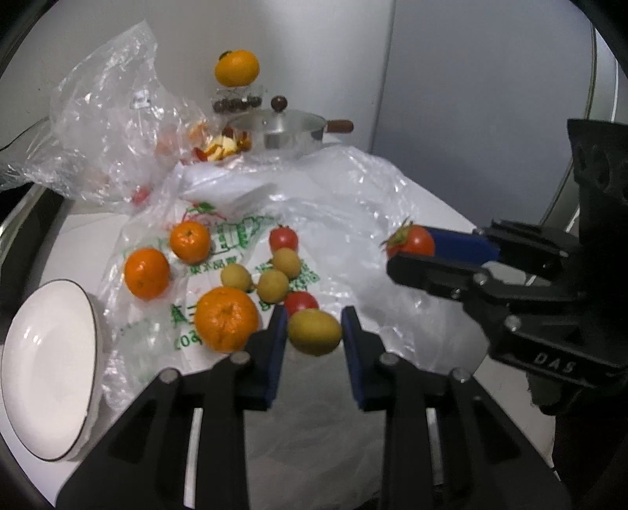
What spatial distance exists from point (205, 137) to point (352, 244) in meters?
0.336

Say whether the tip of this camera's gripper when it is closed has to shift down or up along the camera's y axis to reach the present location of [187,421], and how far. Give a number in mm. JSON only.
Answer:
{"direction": "down", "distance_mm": 19}

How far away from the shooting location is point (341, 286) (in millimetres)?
210

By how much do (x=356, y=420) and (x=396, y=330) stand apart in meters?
0.080

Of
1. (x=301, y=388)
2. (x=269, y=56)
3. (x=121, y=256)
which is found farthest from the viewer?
(x=269, y=56)

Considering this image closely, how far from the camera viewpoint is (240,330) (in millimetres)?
140

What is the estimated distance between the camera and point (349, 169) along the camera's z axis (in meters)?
0.231

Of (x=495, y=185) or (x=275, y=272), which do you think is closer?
(x=275, y=272)

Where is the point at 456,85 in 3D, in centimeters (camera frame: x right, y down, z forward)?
(29.8, -34.9, 34.0)

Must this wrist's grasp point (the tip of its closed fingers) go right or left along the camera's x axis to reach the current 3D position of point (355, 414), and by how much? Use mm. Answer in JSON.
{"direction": "right", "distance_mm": 28}

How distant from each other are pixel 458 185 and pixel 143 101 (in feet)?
1.995

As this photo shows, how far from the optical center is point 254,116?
35.3 centimetres

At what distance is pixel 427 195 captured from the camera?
351 millimetres

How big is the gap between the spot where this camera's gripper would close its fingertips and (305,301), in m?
0.039

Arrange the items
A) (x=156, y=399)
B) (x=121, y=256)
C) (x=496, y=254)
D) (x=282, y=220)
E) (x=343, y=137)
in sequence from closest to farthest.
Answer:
(x=156, y=399) < (x=496, y=254) < (x=121, y=256) < (x=282, y=220) < (x=343, y=137)

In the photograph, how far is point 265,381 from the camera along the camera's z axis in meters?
0.071

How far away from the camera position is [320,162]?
0.737ft

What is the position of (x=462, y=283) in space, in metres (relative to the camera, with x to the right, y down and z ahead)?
(0.069, 0.014, 0.094)

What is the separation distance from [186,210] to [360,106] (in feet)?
2.508

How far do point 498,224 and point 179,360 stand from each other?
24.5 centimetres

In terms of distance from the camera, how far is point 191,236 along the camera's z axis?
0.195 metres

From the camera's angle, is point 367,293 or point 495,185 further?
point 495,185

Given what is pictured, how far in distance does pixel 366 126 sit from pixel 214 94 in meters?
0.590

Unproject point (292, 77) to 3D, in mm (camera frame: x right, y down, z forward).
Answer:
(-56, -494, 545)

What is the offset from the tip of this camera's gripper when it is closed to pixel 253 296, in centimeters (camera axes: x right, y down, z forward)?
(-4.9, 0.2, 6.5)

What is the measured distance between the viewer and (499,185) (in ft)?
1.202

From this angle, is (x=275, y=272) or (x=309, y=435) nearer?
(x=309, y=435)
